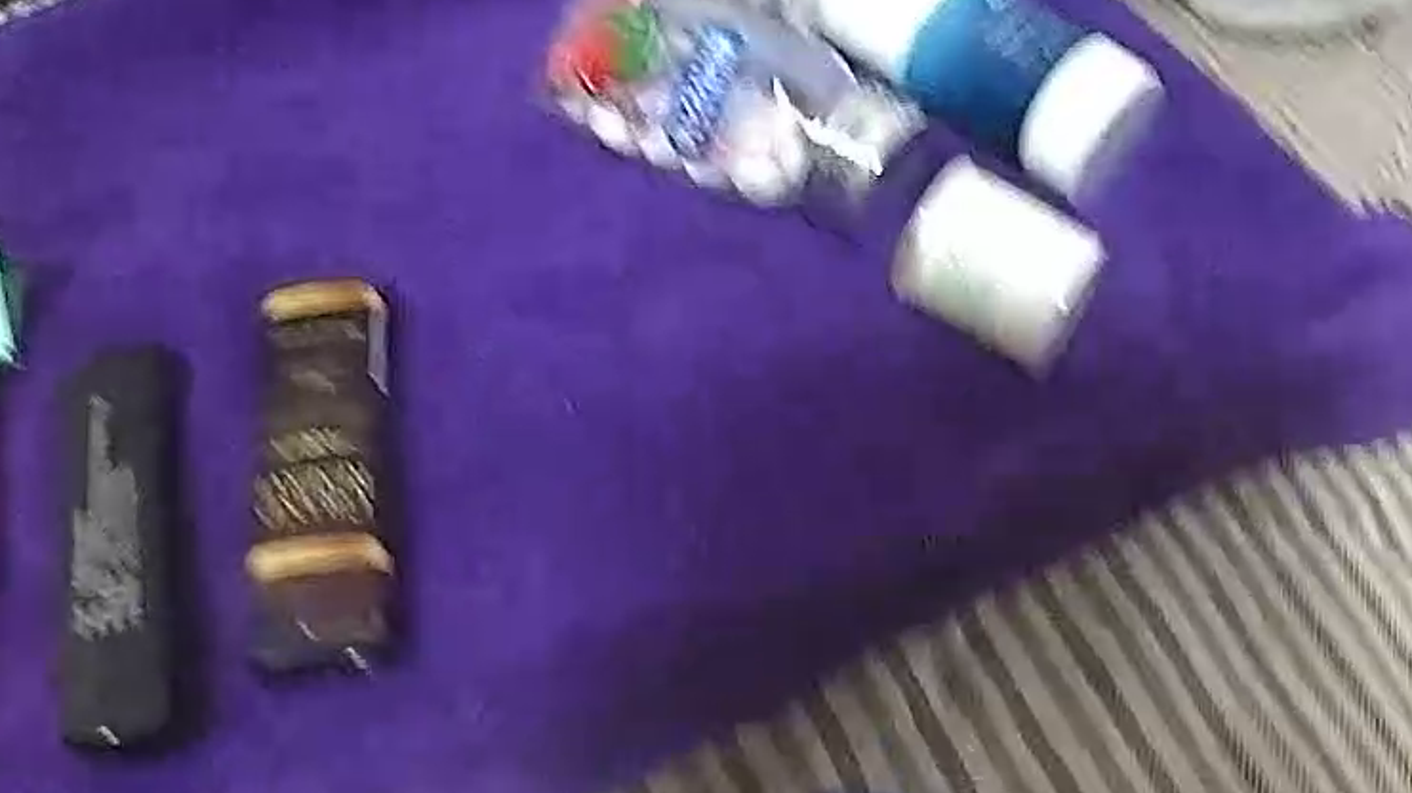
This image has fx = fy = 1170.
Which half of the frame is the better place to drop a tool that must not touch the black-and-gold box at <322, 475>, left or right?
Right.
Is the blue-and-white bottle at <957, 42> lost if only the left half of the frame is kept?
Yes.
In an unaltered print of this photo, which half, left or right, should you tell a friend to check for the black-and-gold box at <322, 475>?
Left.
